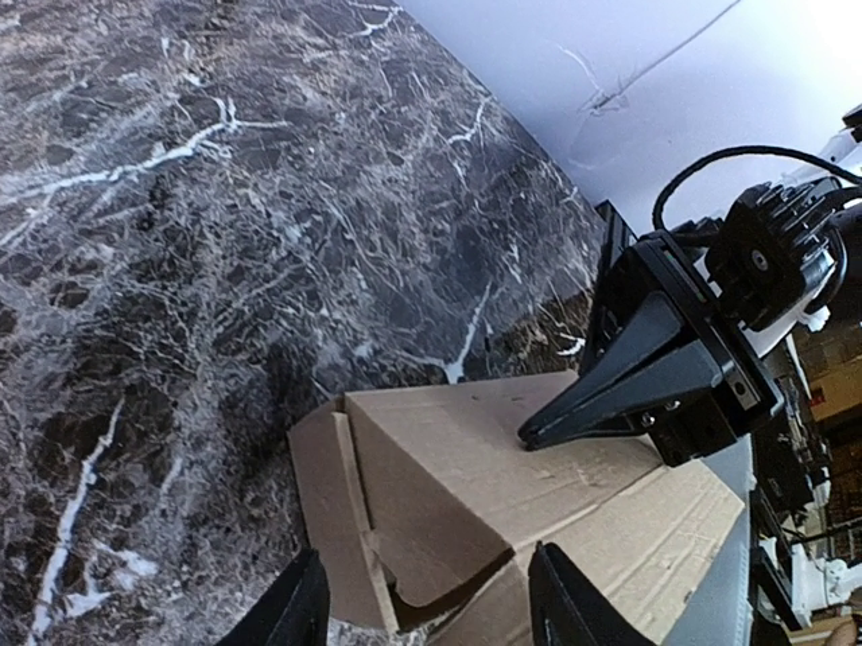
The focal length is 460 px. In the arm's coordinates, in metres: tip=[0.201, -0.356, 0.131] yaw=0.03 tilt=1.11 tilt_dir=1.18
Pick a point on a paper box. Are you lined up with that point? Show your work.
Paper box: pixel (458, 471)
Where the gripper would land if lowered vertically: (257, 564)
Offset right in the picture ≈ 0.035 m
Offset up in the picture ≈ 0.033 m
Picture right, in the arm's axes = (cos(yaw), sin(yaw)) = (cos(0.03), sin(0.03)) = (1.000, 0.030)
Picture up, in the arm's axes = (-sin(yaw), cos(yaw)) = (-0.030, 1.000)
Move = offset right * picture right + offset up * picture up = 0.035 * (1.000, 0.030) + 0.033 * (-0.030, 1.000) = (0.034, 0.034) m
Target = tip + move = (0.201, -0.356) + (0.034, 0.034) = (0.235, -0.322) m
Distance to move = sqrt(0.034^2 + 0.034^2) = 0.048 m
Lined up (within 0.02 m)? 0.048 >= 0.02, so no
